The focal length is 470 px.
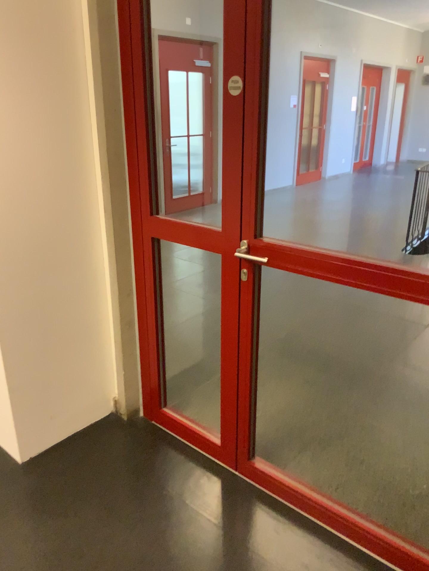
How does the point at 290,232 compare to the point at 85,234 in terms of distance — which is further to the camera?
the point at 290,232

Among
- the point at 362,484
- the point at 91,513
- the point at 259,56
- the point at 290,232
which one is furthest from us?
the point at 290,232

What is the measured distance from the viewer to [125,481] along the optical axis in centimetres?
204

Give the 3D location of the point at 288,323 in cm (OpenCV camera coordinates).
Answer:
(57, 34, 360)

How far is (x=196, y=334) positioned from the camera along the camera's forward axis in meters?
3.18

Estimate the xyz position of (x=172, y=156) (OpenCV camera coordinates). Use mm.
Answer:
(-218, -646, 2473)

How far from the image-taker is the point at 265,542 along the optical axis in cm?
177

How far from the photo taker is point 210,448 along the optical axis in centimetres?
217

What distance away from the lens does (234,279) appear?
177 centimetres

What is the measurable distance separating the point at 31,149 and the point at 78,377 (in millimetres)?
1092

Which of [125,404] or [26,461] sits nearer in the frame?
[26,461]

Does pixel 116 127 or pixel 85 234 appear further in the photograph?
pixel 85 234

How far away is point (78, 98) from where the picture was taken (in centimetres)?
197

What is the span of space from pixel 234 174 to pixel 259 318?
7.05ft

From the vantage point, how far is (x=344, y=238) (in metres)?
4.50

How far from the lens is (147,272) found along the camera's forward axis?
2127 millimetres

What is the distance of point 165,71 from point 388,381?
6.99ft

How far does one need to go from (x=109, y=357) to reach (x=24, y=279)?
2.09 ft

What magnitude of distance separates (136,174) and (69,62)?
1.66 feet

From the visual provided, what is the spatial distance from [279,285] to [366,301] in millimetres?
779

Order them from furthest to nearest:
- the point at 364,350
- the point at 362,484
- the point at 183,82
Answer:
1. the point at 364,350
2. the point at 183,82
3. the point at 362,484

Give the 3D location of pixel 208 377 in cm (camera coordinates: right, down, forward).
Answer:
(-4, 59, 285)

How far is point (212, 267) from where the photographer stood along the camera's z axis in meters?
2.90
